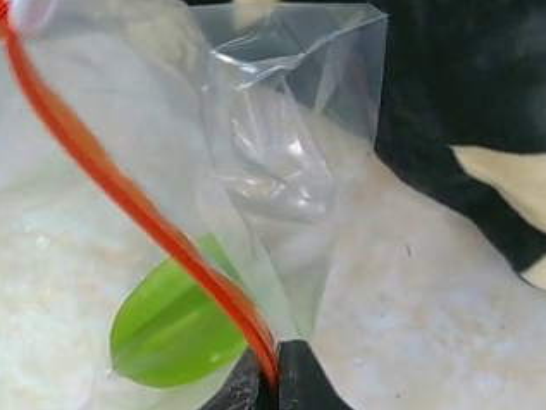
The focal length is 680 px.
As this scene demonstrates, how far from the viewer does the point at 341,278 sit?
380 mm

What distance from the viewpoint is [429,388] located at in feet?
1.186

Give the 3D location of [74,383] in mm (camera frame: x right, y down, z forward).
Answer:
(-113, 102, 381)

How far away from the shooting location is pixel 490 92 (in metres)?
0.284

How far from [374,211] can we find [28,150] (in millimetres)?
210

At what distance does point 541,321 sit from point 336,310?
0.113 meters

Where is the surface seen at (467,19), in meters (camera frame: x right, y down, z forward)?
(0.079, -0.074, 0.274)

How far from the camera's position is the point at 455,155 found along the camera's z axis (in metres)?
0.319

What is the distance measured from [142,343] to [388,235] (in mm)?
149

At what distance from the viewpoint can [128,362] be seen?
37.1 centimetres

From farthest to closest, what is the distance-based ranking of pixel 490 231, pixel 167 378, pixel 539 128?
pixel 167 378, pixel 490 231, pixel 539 128

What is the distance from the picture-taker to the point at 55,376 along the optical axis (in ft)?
1.257

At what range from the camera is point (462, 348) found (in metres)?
0.365

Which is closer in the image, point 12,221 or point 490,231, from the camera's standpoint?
point 490,231

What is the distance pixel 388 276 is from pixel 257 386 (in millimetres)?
277

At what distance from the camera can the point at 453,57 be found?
28.3cm

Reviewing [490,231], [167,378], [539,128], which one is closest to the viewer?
[539,128]

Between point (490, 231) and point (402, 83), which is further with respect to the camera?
point (490, 231)

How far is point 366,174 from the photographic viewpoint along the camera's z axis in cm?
39.1

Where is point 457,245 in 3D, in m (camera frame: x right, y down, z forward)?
(0.104, 0.023, 0.377)

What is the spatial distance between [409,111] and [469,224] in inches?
3.76

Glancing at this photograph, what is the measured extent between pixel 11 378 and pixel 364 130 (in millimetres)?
243

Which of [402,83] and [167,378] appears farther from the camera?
[167,378]
